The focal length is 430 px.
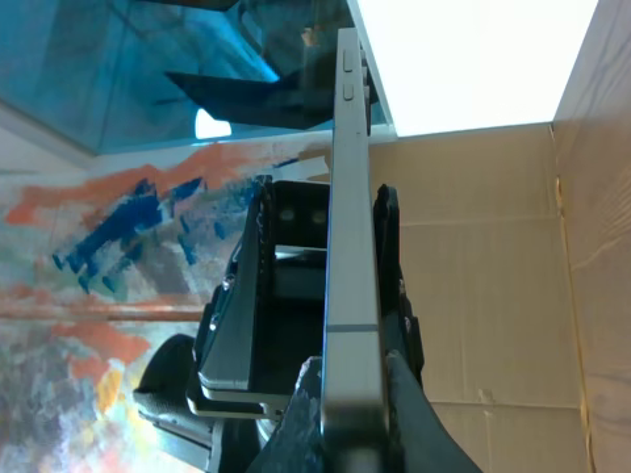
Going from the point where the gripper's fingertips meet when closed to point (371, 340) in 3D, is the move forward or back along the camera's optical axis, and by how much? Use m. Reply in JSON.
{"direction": "back", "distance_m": 0.023}

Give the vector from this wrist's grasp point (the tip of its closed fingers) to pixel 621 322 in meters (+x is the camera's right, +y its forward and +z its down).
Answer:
(0.422, 0.472, 0.086)

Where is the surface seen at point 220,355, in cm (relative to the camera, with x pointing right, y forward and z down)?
(-3.4, 15.5, 4.3)

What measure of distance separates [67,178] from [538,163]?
1.126m

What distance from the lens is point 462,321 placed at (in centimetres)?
87.2

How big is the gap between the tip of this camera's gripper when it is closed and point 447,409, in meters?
0.854

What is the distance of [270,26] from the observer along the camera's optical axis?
30.27 inches

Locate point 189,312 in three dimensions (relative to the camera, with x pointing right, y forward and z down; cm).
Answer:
(-25.4, 88.5, 15.4)

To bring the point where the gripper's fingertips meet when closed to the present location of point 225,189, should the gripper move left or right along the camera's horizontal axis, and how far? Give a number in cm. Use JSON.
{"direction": "left", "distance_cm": 19.9}

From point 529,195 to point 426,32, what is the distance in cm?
41.8

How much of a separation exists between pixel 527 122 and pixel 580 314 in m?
0.430

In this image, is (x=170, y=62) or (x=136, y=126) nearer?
(x=170, y=62)

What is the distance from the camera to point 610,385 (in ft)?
2.031

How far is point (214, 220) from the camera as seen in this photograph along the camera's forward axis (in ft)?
3.026

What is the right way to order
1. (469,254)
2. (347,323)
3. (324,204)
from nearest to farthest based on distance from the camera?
1. (347,323)
2. (324,204)
3. (469,254)

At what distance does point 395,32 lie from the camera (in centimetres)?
69.9

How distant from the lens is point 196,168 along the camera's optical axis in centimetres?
98.8

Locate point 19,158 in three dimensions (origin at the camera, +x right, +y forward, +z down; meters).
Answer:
(-0.819, 1.223, -0.217)

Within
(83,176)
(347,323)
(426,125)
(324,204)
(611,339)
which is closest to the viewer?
(347,323)

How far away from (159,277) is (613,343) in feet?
2.760

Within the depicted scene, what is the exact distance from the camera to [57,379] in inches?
37.57

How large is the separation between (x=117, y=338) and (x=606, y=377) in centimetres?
92.2

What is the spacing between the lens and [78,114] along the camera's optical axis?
1.132 meters

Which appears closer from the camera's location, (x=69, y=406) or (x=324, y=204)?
(x=324, y=204)

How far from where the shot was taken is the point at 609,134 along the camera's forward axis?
57.8 cm

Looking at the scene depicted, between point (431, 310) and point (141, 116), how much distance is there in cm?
86.0

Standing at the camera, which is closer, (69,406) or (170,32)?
(170,32)
